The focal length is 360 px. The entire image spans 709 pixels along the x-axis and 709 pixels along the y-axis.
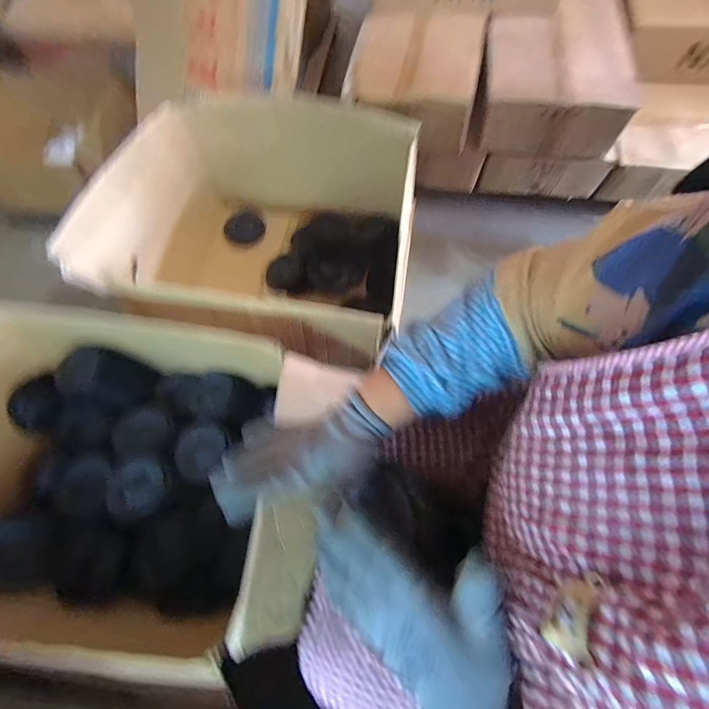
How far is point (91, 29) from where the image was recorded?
4.706 feet

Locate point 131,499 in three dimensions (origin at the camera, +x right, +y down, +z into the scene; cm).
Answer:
(-42.4, 27.6, 67.8)

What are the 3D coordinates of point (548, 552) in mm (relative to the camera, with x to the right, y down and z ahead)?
(130, 133, 239)

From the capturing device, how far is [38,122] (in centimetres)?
160.5

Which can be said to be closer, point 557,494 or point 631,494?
point 631,494

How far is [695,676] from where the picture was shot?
0.467ft

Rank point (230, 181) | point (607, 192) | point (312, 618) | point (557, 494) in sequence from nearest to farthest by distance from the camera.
1. point (557, 494)
2. point (312, 618)
3. point (230, 181)
4. point (607, 192)

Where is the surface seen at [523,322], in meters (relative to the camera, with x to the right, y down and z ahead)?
(0.149, -0.028, 0.315)

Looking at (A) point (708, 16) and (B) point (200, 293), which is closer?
(B) point (200, 293)

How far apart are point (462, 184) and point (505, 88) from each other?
377 millimetres

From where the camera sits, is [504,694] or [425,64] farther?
[425,64]

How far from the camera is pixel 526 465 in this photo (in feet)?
0.86

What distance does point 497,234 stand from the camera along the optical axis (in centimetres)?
154.1

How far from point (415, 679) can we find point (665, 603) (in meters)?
0.16

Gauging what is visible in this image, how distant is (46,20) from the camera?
1.39 meters

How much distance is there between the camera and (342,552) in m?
0.28

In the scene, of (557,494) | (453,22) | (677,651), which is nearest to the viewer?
(677,651)

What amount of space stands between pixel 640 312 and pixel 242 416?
69.4 centimetres

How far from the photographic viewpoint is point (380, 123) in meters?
0.79

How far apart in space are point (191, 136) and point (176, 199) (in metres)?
0.17

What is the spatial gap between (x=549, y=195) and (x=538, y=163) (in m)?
0.17

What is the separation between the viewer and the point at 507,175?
1.36 meters

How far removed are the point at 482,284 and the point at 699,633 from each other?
0.27m
